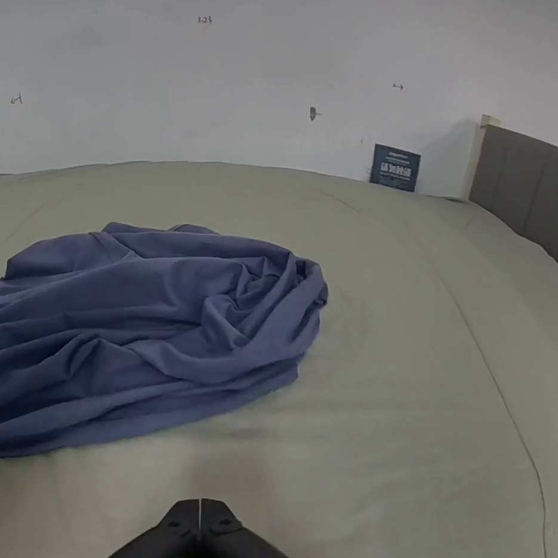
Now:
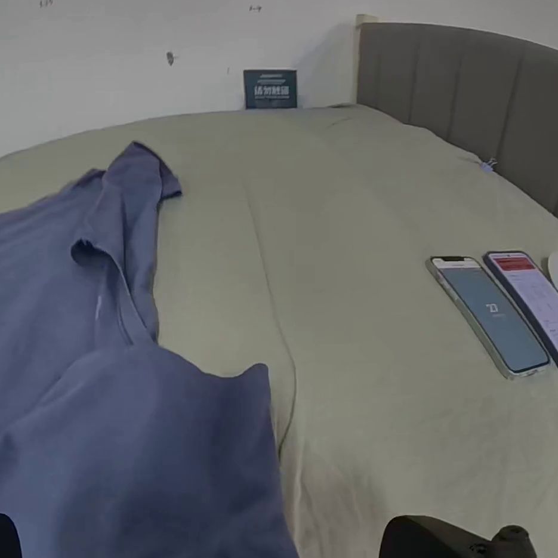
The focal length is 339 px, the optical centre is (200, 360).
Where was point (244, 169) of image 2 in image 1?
[428, 261]
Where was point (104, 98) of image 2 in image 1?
[239, 134]
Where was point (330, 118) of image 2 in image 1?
[459, 217]
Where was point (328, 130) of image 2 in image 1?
[467, 232]
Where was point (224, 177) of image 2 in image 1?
[417, 265]
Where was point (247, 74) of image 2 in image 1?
[378, 148]
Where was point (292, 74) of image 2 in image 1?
[417, 158]
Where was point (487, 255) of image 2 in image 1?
out of view
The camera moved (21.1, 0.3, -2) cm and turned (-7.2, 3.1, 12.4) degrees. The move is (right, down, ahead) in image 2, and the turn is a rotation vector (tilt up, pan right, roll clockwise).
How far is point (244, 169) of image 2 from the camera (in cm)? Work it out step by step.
In image 1: (428, 261)
Lens distortion: too large to triangulate
Depth ≈ 43.2 cm
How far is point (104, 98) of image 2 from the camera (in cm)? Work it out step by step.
In image 1: (239, 134)
Lens distortion: too large to triangulate
Depth ≈ 82.9 cm
